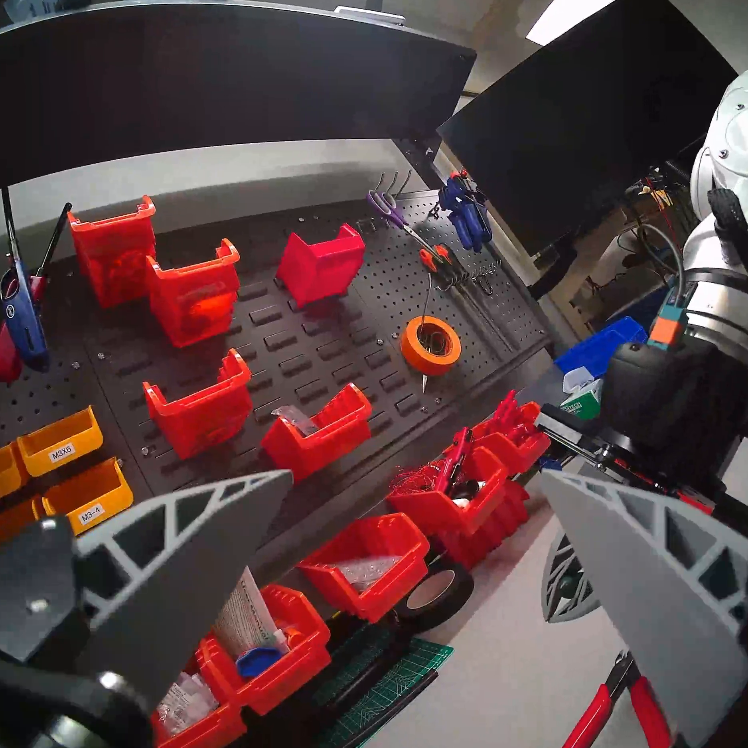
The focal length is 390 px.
Tell me the width of the orange tape roll near (x=427, y=362) in the real world. I need it in centimetres. Number only.
11.5

